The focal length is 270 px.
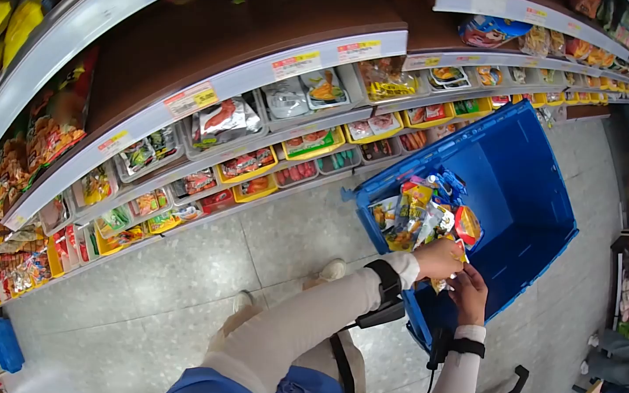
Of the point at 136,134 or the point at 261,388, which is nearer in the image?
the point at 261,388

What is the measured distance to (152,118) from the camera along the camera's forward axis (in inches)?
12.58

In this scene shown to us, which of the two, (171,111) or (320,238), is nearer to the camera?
(171,111)

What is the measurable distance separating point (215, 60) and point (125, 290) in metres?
1.466

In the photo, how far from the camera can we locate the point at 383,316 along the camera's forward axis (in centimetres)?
32.8

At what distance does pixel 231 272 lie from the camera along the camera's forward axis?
1230 millimetres

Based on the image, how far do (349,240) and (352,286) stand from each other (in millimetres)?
963

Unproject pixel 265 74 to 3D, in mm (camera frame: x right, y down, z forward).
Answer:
(-63, -165, 330)

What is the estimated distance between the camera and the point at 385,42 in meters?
0.330

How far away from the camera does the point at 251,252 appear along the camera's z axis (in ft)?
3.996

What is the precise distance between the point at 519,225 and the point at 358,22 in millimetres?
825

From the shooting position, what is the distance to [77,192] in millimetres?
457

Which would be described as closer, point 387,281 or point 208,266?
point 387,281

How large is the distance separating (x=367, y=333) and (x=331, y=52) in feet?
4.024

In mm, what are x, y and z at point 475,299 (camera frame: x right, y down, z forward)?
(294, 177, 397)

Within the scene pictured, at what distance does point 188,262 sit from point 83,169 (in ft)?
3.324

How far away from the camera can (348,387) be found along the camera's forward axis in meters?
0.367

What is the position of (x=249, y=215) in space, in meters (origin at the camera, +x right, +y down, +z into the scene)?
(-0.305, 0.089, 1.244)

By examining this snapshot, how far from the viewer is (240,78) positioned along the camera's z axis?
1.063 feet

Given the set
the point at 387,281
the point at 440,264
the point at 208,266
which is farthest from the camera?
the point at 208,266

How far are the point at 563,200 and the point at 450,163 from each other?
40.3 cm

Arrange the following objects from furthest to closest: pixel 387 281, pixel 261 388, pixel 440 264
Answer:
pixel 440 264, pixel 387 281, pixel 261 388

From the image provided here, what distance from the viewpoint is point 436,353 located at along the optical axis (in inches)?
15.18
